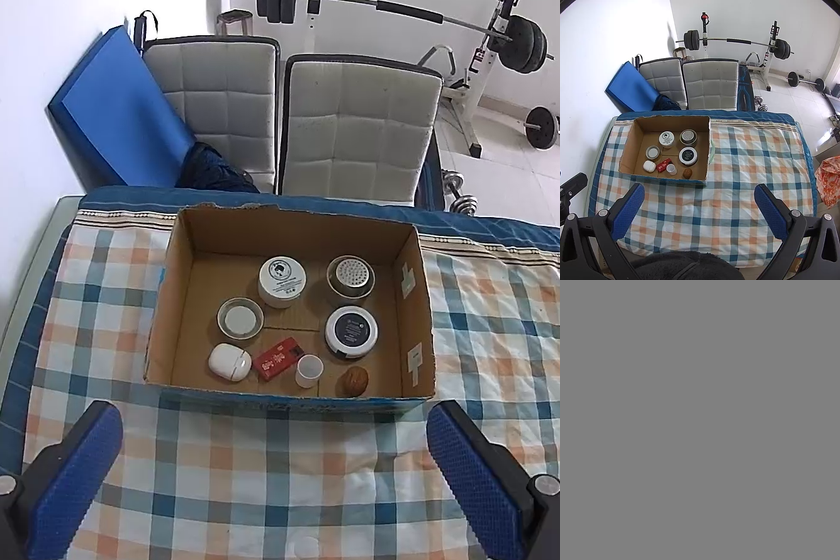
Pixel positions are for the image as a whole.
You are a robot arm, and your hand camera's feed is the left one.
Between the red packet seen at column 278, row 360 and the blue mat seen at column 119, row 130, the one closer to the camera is the red packet.
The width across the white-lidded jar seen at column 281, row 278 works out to 6.7 centimeters.
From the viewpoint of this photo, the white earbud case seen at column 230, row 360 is 50.7 centimeters away.
